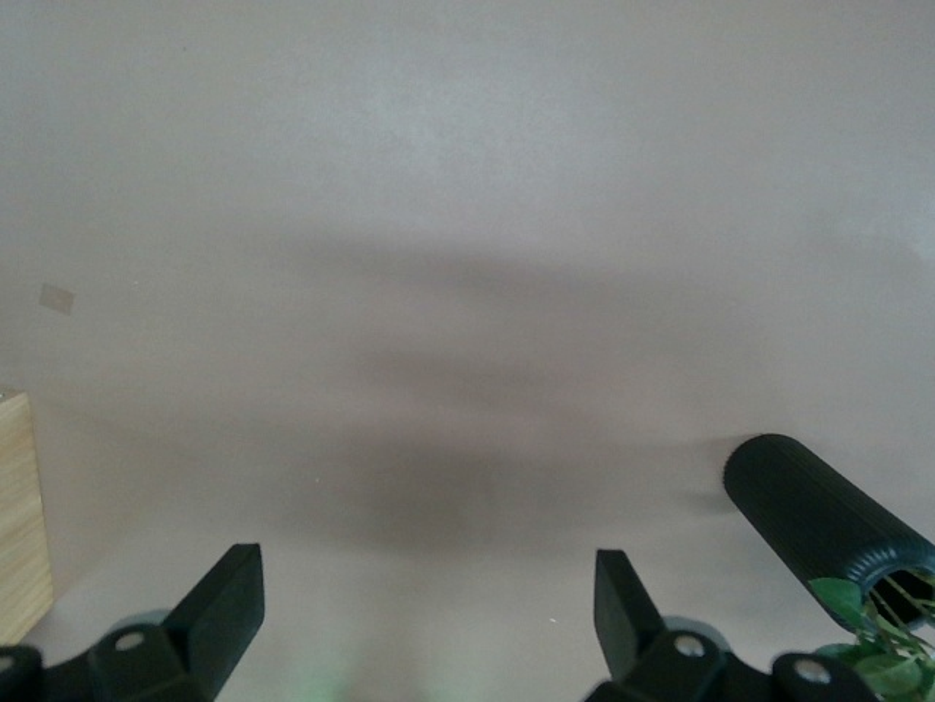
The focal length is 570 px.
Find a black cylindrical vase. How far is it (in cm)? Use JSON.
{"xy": [820, 522], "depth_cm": 46.5}
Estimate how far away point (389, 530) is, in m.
0.612
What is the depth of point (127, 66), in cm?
47.3
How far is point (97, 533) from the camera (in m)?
0.602
